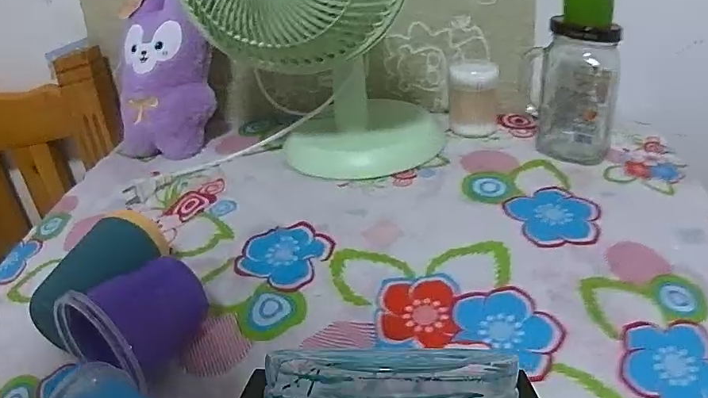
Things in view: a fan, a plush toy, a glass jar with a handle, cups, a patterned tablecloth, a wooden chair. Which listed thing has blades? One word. Fan
Would the small container near (x=473, y=97) go between two walls 5 inches apart? (Y/N) Y.
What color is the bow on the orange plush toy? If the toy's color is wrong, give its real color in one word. Purple
Depth-wise, which is further back, the purple plush toy near (x=162, y=71) or the object near (x=588, y=1)? The purple plush toy.
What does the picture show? A table with a flowered cloth holds a fan, a plush toy, a glass jar with a handle and some cups lying on their sides, with part of a wooden chair at the left.
